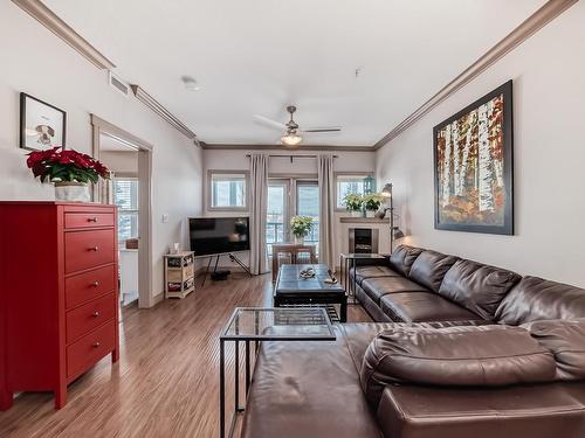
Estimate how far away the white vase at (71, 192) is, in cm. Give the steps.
Edges: (54, 191), (90, 191)
True size ≈ 25.7 cm
Size in the image = 90 − 54 = 36 px
Focal length ≈ 300 px
Depth = focal length × true size ÷ size in the image = 300 × 25.7 ÷ 36 = 214.2 cm
